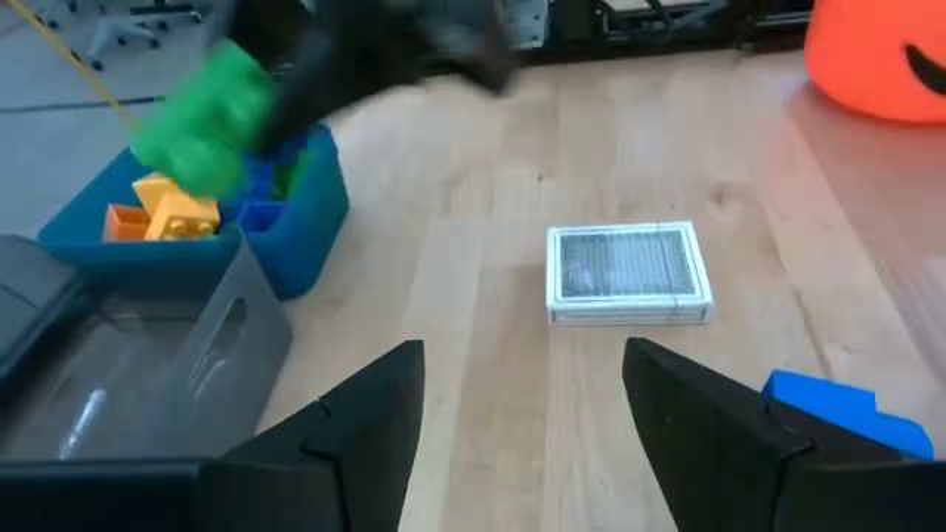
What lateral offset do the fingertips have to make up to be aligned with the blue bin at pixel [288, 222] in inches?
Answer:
left: 5.0 in
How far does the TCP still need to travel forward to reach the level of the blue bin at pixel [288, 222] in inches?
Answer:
7.6 in
